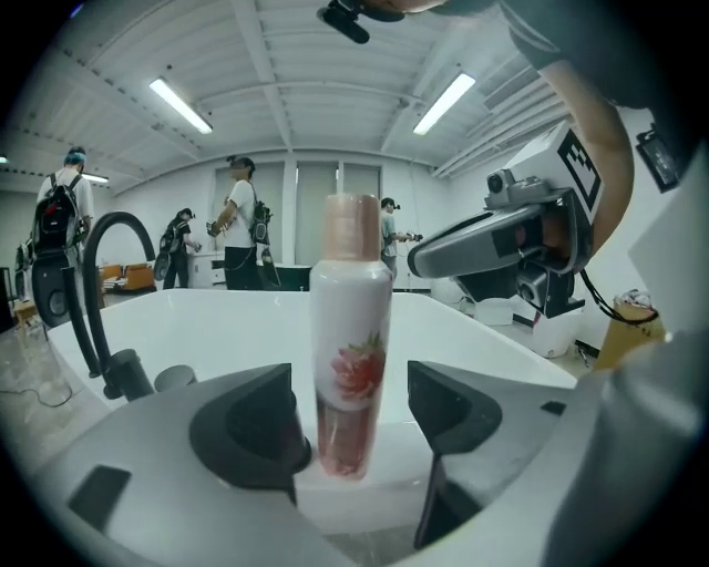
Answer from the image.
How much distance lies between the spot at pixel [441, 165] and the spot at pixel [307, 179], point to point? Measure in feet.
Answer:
9.9
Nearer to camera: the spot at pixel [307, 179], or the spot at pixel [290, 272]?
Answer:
spot at pixel [290, 272]
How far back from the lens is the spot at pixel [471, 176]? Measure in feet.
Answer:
9.4
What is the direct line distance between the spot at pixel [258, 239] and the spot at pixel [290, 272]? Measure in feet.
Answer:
3.9
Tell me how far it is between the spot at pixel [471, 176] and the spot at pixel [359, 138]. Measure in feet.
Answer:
8.3
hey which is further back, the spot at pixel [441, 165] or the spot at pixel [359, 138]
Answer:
spot at pixel [441, 165]
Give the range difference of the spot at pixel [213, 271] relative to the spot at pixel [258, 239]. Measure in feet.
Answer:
3.6
